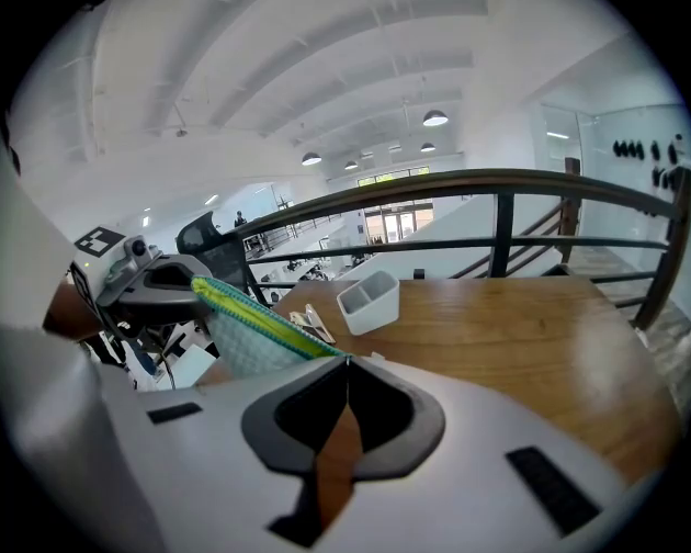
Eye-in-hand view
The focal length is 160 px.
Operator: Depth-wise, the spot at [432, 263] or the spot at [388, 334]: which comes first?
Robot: The closer one is the spot at [388, 334].
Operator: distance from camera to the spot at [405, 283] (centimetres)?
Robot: Somewhere near 46.1 cm.
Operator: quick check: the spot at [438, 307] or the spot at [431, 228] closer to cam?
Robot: Pretty sure it's the spot at [438, 307].
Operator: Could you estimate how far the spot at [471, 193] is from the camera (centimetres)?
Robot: 39.9 cm from the camera.
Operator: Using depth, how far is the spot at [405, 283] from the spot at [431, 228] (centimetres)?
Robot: ~162.9 cm
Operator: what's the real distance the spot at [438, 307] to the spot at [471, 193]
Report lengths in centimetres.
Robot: The distance is about 37.5 cm.
